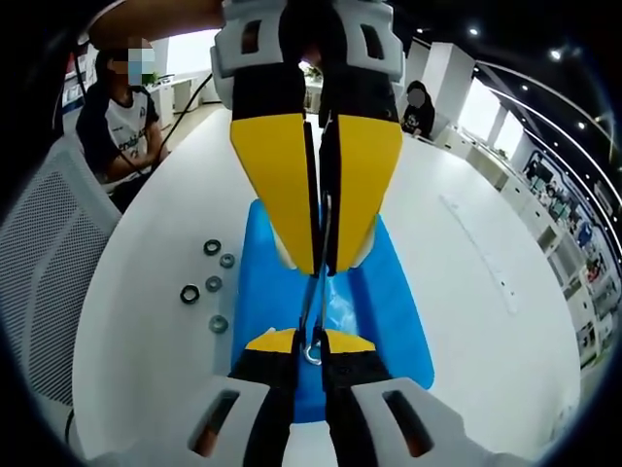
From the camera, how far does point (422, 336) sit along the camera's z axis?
4.46 inches

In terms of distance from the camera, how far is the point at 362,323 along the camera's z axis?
6.60 inches

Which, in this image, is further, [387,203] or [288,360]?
[387,203]

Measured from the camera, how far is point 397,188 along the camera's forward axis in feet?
1.176

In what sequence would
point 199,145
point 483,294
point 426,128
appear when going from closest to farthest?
point 483,294, point 199,145, point 426,128

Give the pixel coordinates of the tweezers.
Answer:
[313,306]

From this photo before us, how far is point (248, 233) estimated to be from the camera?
0.156 meters

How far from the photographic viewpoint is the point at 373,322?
16.6cm

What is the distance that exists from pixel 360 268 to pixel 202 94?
4.866 meters

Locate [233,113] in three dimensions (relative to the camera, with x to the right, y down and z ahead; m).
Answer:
(-0.024, -0.037, 0.050)

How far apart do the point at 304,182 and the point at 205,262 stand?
16.8cm

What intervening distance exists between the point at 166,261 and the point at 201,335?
0.088 meters

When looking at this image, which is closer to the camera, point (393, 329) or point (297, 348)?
point (297, 348)

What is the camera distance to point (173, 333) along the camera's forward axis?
0.127 metres

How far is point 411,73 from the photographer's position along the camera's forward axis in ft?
9.535

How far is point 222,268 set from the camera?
18.1 cm

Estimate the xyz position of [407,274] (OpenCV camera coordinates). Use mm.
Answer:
(109, 43, 220)

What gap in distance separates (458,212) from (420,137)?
1862 millimetres
